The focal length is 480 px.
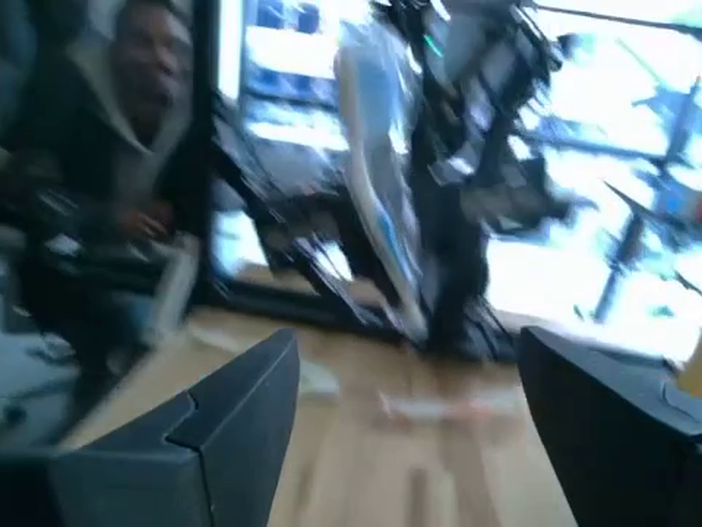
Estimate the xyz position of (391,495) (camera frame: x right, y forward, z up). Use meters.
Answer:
(0.037, 0.426, -0.210)

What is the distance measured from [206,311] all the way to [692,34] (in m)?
3.519

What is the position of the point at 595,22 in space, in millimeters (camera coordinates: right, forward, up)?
(1580, 2958, 1552)

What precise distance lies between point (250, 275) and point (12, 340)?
1.593m

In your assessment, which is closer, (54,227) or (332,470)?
(332,470)

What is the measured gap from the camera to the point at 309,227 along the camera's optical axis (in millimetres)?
306

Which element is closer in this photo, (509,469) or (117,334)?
(509,469)

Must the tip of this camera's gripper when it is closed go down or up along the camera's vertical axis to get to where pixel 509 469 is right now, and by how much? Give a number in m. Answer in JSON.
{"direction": "down", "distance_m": 0.190}

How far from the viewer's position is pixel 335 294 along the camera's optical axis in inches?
25.95

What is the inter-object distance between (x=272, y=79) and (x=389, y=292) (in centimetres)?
345.9

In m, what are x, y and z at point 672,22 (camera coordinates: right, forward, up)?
(2.010, 2.844, 1.507)

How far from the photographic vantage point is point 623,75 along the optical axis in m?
3.013

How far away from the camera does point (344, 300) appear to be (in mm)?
661

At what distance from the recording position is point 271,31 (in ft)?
10.729

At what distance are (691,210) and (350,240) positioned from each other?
2241mm

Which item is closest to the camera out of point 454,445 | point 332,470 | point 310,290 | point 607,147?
point 332,470

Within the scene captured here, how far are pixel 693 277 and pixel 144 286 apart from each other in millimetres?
3181

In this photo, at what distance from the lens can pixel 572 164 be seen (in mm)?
3273

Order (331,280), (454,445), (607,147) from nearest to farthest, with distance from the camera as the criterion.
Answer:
(454,445)
(331,280)
(607,147)

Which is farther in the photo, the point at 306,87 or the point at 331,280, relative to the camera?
the point at 306,87

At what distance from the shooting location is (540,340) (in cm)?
9.4

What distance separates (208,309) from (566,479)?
0.639m

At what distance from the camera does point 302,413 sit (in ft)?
1.674

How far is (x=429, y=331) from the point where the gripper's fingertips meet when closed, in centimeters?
56.3

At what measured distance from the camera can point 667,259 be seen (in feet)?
9.195

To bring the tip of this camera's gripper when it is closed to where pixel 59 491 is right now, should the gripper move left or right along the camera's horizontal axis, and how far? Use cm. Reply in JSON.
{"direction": "left", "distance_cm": 3.7}

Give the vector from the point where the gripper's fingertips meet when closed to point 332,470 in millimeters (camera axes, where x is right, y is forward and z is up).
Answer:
(-32, 336, -176)
